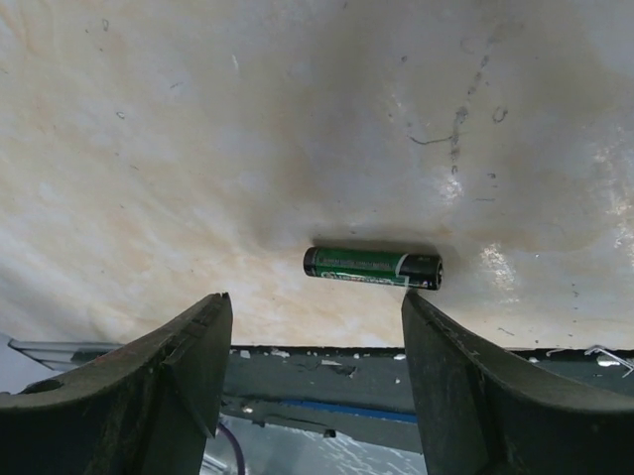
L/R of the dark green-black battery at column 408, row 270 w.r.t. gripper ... right
